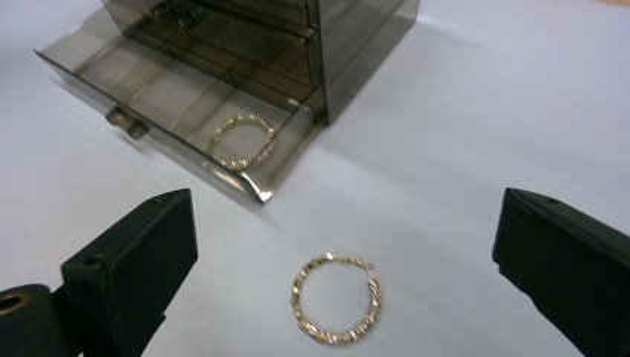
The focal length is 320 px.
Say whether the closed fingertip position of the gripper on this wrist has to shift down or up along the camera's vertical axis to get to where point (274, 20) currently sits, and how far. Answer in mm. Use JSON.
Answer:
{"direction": "up", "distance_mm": 88}

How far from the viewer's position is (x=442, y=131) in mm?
207

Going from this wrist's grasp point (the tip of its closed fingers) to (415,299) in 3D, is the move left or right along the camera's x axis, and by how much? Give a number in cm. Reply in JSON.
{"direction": "right", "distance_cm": 4.0}

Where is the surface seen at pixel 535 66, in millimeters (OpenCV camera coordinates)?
(157, -80, 228)

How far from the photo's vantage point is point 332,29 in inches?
6.34

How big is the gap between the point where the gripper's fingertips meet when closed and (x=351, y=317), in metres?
0.075

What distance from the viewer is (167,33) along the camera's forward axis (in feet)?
0.808

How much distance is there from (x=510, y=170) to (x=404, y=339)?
0.376ft

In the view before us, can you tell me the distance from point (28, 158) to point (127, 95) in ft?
0.266

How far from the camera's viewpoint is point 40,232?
0.200 m

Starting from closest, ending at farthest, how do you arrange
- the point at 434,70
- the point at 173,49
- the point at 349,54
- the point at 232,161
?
the point at 349,54
the point at 232,161
the point at 434,70
the point at 173,49

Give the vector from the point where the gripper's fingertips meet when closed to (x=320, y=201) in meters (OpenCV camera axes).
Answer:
(-0.005, 0.007, 0.078)

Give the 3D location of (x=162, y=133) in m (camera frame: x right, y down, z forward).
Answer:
(-0.093, -0.028, 0.198)

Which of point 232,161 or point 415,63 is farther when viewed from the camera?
point 415,63

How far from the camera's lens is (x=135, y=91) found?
258 millimetres

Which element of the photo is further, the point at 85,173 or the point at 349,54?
the point at 85,173

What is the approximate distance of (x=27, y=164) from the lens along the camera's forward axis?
0.231m

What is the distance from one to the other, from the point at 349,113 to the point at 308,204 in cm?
7.4

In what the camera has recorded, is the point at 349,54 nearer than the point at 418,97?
Yes

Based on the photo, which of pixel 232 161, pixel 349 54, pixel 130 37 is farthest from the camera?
pixel 130 37

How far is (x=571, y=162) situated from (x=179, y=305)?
9.16 inches

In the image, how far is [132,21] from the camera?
0.266 m

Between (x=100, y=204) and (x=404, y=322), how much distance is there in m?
0.195

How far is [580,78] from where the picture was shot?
8.60 inches

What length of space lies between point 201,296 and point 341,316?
73 mm

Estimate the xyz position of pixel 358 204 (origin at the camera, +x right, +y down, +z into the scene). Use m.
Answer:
(0.026, 0.015, 0.186)

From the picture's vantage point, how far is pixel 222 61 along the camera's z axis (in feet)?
0.746
